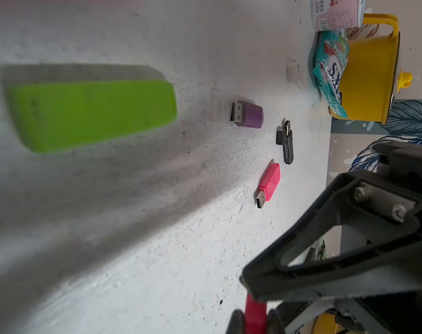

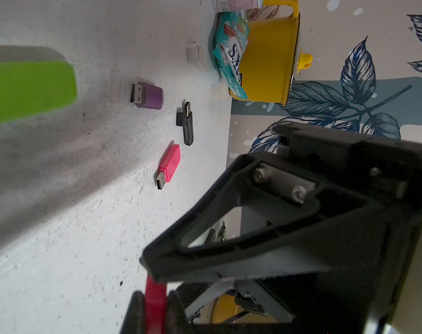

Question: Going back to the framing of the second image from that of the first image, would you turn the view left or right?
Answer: right

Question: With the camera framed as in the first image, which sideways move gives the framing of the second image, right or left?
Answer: right

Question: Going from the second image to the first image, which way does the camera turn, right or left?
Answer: left

